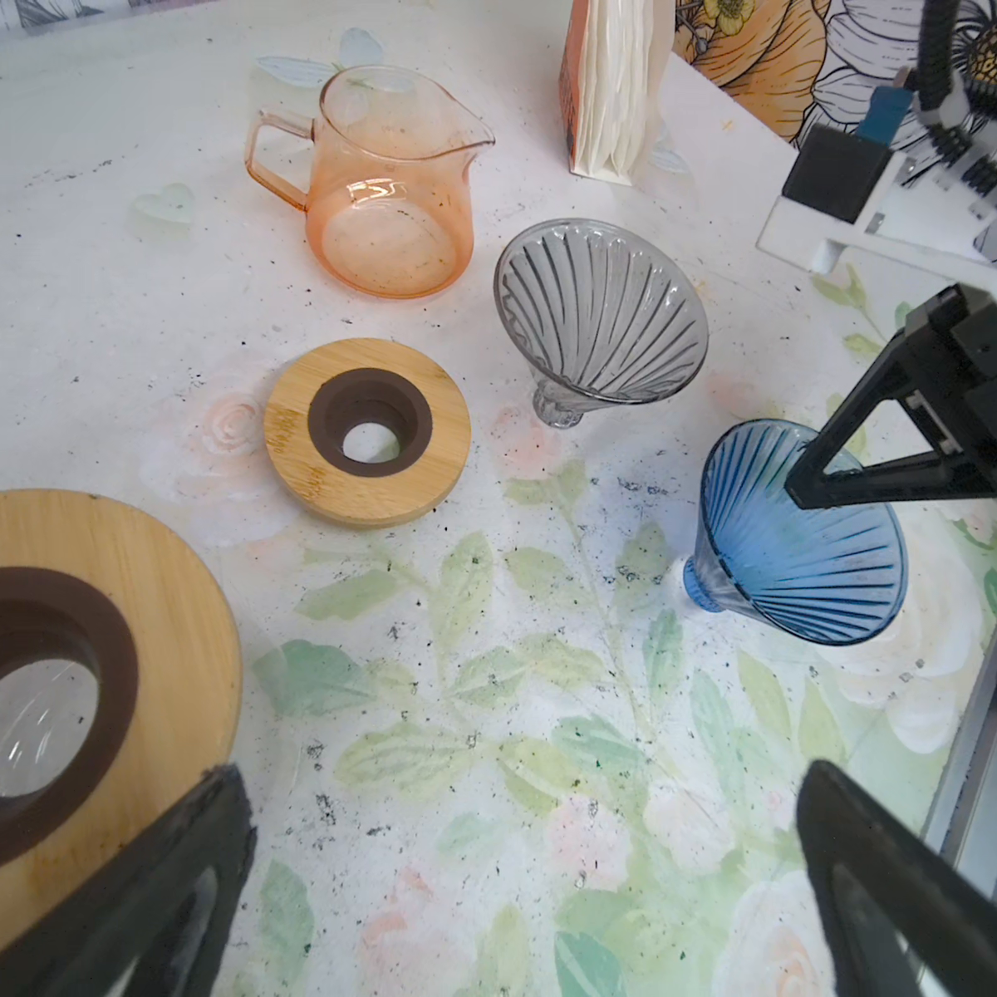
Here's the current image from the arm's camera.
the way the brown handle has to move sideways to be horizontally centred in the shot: right.
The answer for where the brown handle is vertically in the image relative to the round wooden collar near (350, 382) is up.
